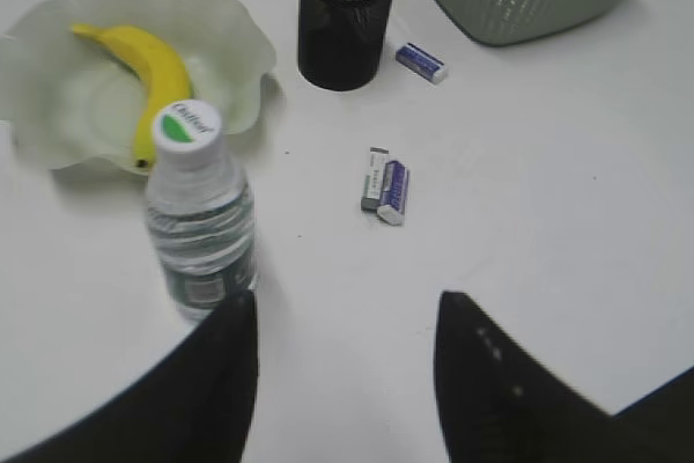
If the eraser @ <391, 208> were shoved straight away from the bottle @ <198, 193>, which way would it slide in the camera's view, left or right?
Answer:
right
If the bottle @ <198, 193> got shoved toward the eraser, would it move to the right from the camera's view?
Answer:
yes
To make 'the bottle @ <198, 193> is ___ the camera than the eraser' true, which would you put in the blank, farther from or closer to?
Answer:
closer to
